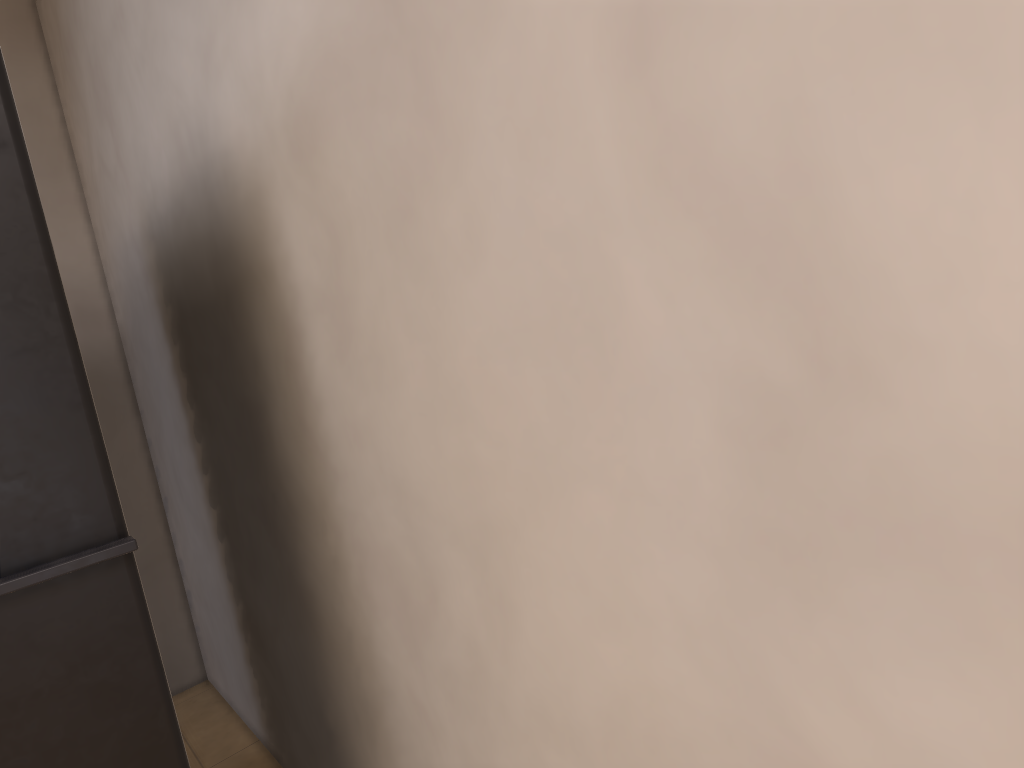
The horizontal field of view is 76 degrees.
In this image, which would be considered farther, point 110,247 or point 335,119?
point 110,247

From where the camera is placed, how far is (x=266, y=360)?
1577 mm

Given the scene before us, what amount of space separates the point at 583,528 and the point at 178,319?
5.727 ft

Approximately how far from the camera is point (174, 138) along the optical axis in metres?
1.732

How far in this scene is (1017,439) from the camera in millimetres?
471

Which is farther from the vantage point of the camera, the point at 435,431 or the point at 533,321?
the point at 435,431

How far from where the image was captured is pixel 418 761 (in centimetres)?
141.2

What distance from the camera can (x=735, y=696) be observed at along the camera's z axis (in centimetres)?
71.7

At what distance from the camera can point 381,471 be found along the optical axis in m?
1.244

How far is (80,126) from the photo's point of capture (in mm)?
2550

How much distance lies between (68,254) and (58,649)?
2.245 meters

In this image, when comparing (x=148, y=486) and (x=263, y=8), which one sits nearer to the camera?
(x=263, y=8)

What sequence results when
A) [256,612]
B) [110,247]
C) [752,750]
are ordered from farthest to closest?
[110,247] > [256,612] > [752,750]

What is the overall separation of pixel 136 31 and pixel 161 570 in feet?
7.277

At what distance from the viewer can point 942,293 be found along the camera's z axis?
0.486 m

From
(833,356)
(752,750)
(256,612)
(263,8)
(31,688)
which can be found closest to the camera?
(833,356)

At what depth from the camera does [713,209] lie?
2.004 feet

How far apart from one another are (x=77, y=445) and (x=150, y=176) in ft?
4.004

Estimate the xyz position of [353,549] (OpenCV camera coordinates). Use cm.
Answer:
(-34.6, 36.2, 142.8)

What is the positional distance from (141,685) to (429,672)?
1.652 ft

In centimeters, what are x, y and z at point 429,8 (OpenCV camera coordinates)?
(-10.7, -48.9, 85.1)

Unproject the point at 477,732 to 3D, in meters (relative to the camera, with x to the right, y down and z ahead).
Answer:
(-0.062, 0.631, 1.182)

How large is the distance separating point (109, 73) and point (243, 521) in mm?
1480
